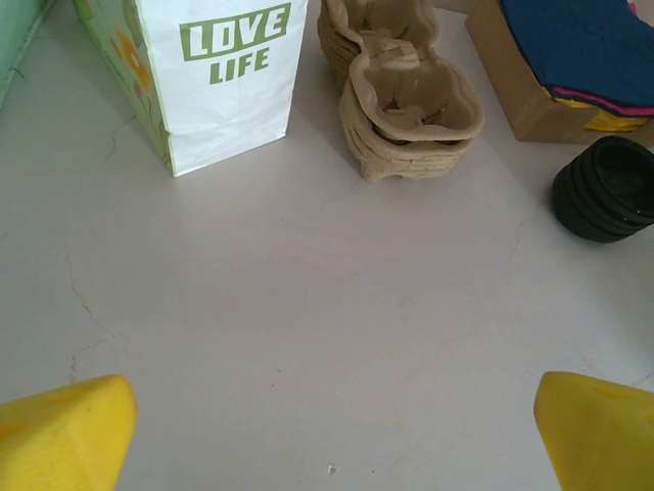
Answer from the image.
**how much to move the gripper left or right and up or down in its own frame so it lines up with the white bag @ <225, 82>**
It's 2.8in to the left and 2.1in up.

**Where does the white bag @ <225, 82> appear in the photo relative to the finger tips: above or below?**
In the photo, the white bag @ <225, 82> is above the finger tips.

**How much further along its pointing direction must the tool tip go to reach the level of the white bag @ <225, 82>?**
About 8.7in along the axis.

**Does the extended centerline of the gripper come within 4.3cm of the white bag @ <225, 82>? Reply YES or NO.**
NO

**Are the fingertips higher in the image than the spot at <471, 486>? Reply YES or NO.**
YES.

